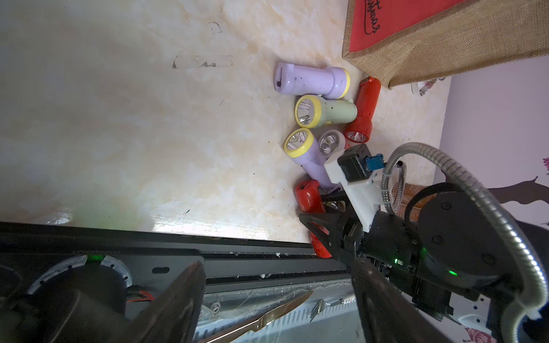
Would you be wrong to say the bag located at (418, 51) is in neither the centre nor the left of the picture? No.
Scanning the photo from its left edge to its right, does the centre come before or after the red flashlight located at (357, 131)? Before.
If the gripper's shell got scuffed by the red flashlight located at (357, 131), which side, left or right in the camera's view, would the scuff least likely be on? Left.
